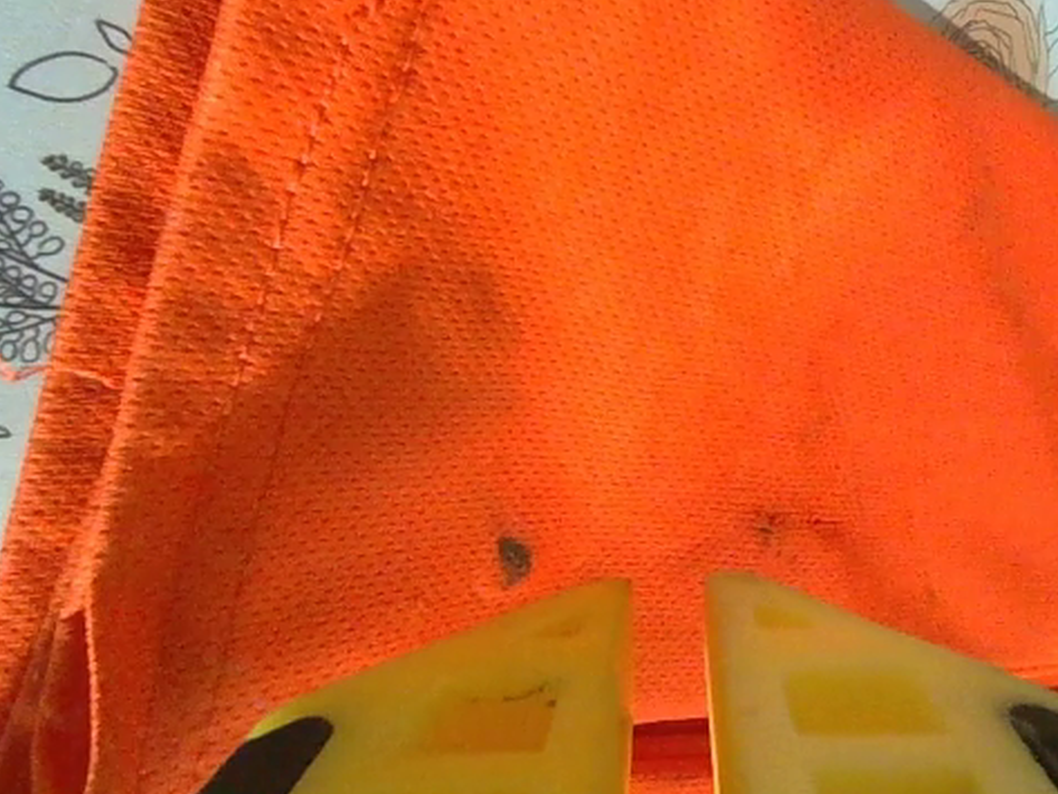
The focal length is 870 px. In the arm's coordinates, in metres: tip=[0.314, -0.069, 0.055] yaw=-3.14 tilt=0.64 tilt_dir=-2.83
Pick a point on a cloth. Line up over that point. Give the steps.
Cloth: at (464, 320)
Going straight down, the gripper lands at: (525, 497)
Offset right in the picture ≈ -0.007 m
Offset up in the picture ≈ 0.027 m
Picture right, in the arm's axes = (cos(yaw), sin(yaw)) = (cos(-3.14), sin(-3.14)) = (-1.000, -0.002)
Picture up, in the arm's axes = (-sin(yaw), cos(yaw)) = (0.002, -1.000)
Move = offset right × picture right + offset up × picture up = -0.007 × (-1.000, -0.002) + 0.027 × (0.002, -1.000) = (0.007, -0.027) m
New position = tip + move = (0.314, -0.069) + (0.007, -0.027) = (0.321, -0.096) m
Distance to move = √(0.007² + (-0.027)²) = 0.028 m
Lined up already (within 0.02 m)? 0.028 ≥ 0.02, so no
